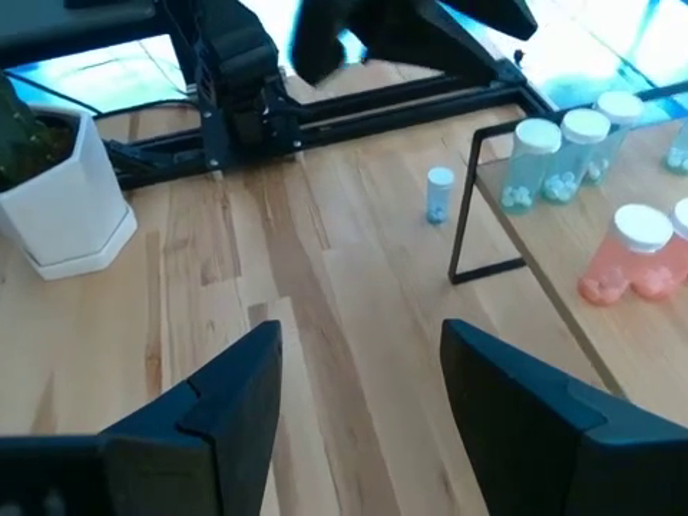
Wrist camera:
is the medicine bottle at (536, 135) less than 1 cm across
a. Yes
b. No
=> b
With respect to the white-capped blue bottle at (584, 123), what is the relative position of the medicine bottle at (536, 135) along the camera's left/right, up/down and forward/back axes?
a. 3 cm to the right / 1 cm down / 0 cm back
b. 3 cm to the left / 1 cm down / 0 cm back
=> b
